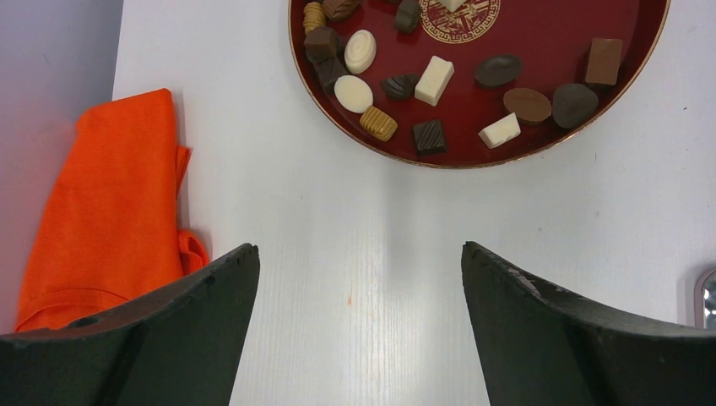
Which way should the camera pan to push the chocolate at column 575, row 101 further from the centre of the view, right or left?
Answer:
Left
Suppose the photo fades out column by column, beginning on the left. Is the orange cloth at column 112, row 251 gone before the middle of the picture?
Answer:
Yes
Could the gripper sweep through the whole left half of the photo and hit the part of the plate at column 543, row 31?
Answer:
No
